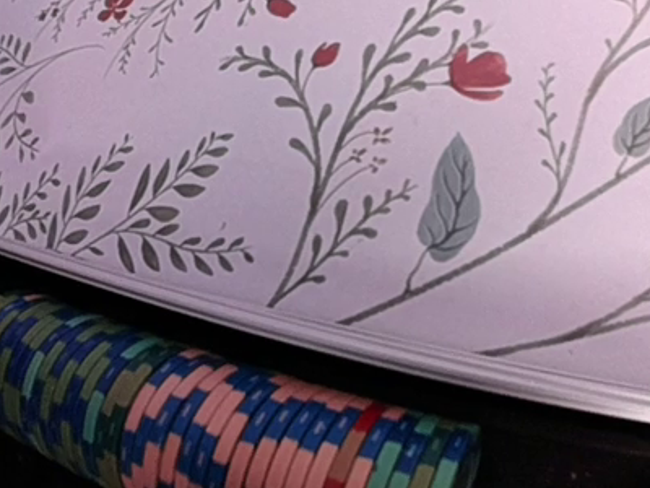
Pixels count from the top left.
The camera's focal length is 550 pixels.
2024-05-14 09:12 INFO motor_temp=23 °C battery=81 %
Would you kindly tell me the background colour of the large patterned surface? It is a pale pinkish lilac.
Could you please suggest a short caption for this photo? Chips beside a floral surface
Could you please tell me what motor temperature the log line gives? 23 °C
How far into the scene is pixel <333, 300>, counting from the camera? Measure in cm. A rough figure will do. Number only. 14
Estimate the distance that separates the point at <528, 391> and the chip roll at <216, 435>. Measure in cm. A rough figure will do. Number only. 6
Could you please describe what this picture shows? A long row of multicoloured poker-style chips lies on a dark surface beside a pale, curved-edged object decorated with leafy branches and red flowers.
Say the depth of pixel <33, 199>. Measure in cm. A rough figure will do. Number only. 17
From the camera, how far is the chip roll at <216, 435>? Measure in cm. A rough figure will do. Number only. 10
